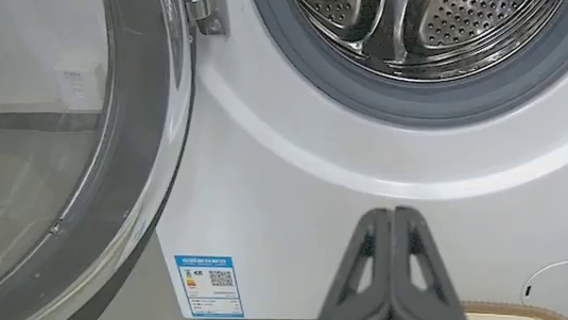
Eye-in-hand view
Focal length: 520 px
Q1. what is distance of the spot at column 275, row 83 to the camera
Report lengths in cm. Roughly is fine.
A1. 53 centimetres

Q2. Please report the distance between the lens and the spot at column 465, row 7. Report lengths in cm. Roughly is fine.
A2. 79 centimetres

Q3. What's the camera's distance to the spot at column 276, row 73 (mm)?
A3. 522 millimetres

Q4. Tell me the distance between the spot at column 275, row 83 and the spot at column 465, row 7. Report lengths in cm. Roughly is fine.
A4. 42 centimetres

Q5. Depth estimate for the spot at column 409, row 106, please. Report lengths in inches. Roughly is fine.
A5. 20 inches

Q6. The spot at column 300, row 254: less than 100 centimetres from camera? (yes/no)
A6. yes

